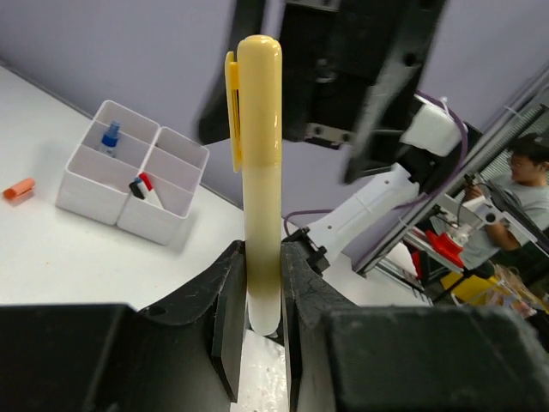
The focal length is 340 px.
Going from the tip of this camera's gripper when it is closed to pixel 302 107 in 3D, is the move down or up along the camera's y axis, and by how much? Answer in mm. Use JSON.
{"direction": "up", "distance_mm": 86}

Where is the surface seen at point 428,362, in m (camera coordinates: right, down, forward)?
(0.014, 0.014, 0.031)

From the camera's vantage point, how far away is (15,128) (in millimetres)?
579

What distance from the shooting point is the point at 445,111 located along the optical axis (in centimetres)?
45.3

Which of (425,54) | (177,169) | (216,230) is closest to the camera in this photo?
(425,54)

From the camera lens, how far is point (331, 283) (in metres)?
0.783

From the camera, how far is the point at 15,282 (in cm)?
38.9

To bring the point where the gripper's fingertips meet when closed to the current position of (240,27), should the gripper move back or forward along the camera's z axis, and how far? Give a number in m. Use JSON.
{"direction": "forward", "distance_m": 0.050}

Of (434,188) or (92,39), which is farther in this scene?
(92,39)

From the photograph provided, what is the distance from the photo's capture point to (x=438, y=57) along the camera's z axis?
0.680 meters

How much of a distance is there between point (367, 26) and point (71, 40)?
0.763 meters

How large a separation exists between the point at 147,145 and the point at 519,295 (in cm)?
469.9

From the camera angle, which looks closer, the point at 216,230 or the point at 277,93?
the point at 277,93

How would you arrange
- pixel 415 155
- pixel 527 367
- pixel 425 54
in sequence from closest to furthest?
1. pixel 527 367
2. pixel 425 54
3. pixel 415 155

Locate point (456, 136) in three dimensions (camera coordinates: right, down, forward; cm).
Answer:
(26.3, -10.8, 48.7)

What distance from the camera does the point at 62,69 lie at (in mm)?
746

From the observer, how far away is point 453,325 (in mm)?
33

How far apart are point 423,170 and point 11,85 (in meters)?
0.796

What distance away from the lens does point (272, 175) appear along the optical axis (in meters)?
0.113

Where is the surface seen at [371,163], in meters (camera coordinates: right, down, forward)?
(0.057, -0.028, 0.201)

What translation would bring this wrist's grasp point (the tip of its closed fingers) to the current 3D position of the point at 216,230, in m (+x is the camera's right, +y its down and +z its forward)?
(-0.119, 0.024, 0.545)

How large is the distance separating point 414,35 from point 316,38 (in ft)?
0.209

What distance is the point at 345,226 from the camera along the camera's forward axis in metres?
0.548

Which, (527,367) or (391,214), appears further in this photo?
(391,214)

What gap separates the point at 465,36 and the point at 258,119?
0.745 meters

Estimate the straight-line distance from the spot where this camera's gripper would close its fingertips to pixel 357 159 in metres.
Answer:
0.061

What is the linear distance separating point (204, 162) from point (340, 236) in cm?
27.8
